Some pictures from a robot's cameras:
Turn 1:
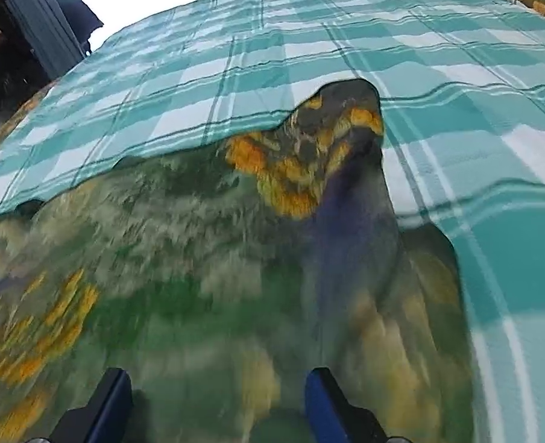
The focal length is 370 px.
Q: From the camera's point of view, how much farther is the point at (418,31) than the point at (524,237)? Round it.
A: Roughly 35 centimetres.
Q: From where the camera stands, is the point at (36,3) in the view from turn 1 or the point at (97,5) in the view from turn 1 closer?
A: The point at (36,3) in the view from turn 1.
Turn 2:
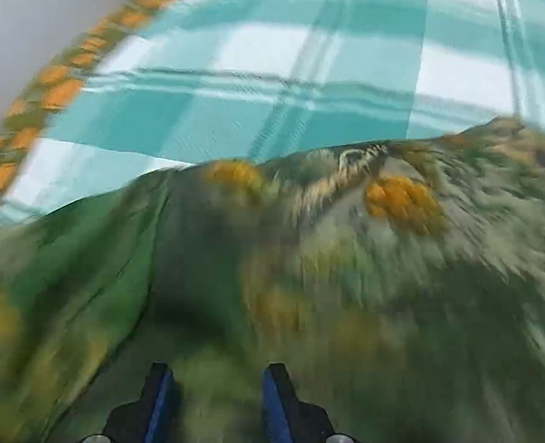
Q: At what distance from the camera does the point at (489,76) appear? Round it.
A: Roughly 23 centimetres.
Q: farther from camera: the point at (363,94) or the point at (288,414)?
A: The point at (363,94).
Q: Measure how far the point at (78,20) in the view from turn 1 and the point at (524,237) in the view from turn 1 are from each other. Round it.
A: Roughly 310 centimetres.
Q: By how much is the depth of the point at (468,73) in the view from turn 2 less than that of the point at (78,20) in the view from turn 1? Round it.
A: 207 centimetres.
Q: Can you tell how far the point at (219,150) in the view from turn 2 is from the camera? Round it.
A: Roughly 24 centimetres.
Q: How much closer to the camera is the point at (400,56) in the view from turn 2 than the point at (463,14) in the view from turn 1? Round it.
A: 31 centimetres.
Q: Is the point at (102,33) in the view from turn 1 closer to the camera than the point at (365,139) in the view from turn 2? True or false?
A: False.
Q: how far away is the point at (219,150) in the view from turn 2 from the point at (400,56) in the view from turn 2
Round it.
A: Roughly 16 centimetres.
